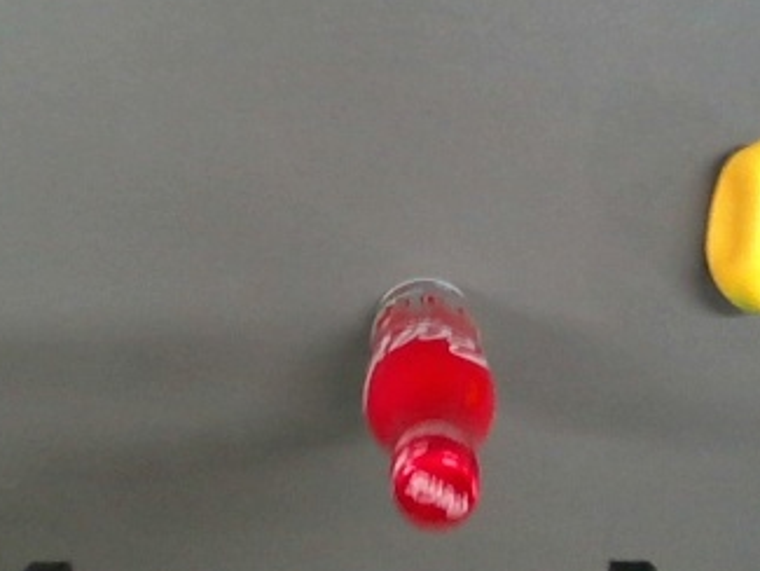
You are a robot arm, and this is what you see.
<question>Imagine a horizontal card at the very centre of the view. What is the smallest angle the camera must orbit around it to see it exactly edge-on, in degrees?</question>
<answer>77</answer>
